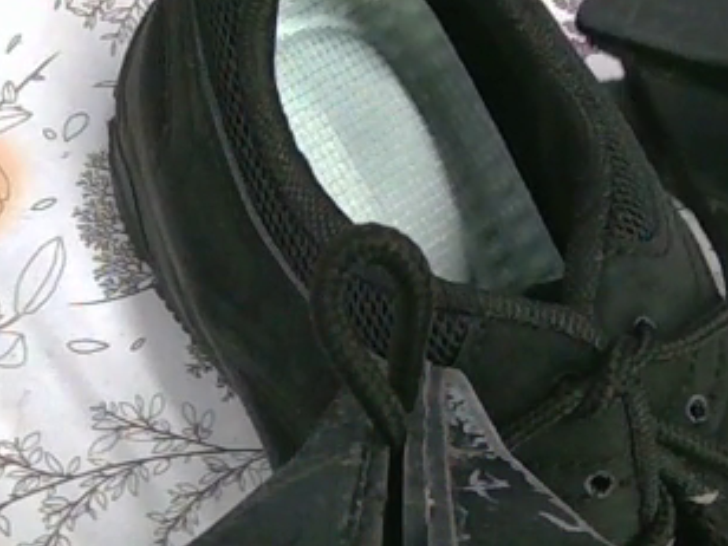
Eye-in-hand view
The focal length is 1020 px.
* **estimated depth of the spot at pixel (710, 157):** 217 mm
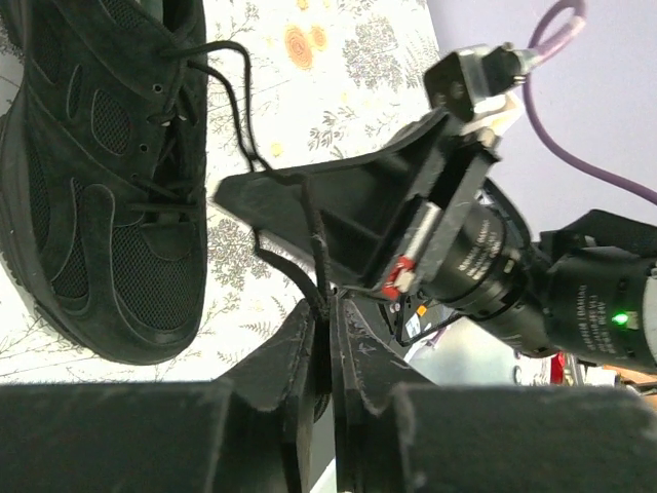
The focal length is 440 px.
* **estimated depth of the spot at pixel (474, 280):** 225 mm
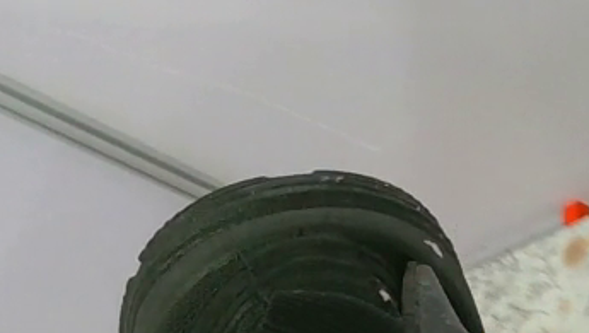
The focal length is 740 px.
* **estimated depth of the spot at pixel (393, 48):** 709 mm
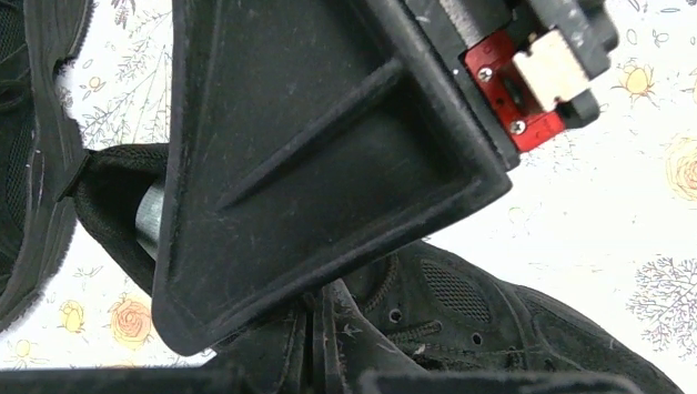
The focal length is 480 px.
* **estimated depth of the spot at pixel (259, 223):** 91 mm
